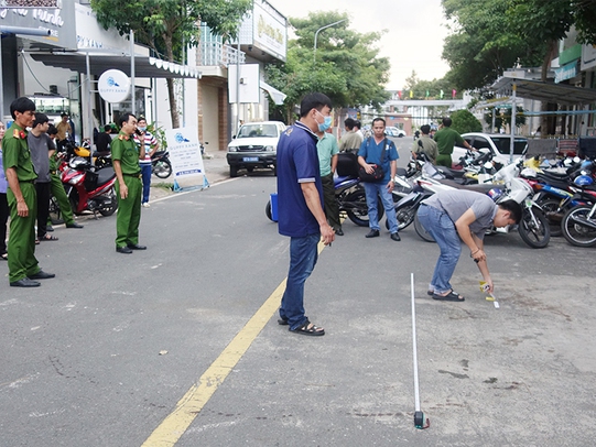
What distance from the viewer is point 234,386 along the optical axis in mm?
4230

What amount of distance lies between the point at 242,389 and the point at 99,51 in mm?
12307

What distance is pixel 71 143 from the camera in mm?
13150

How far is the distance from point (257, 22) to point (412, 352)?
32.3 m

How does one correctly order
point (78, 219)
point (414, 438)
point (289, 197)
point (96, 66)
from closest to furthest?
point (414, 438), point (289, 197), point (78, 219), point (96, 66)

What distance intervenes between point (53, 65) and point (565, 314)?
50.2 ft

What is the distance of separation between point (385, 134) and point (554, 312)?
436cm

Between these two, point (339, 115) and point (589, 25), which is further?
point (339, 115)

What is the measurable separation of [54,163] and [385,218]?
5.62 metres

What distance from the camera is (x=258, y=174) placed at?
2235 cm

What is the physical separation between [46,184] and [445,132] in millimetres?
8237

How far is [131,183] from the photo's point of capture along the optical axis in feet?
28.3

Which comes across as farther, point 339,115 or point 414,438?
point 339,115

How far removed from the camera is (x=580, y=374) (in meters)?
4.53

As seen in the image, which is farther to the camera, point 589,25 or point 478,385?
point 589,25

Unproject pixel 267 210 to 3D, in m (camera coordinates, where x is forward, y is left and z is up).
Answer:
(11.33, 0.52, 0.21)

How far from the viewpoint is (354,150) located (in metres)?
11.7

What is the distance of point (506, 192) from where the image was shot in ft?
31.6

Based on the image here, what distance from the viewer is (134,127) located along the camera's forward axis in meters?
8.77

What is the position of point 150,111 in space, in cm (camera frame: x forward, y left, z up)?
(2600, 569, 431)

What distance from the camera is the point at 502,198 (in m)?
9.38

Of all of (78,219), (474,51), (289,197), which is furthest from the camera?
(474,51)

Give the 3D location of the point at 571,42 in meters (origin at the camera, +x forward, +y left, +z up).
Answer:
(26.31, -10.71, 7.10)
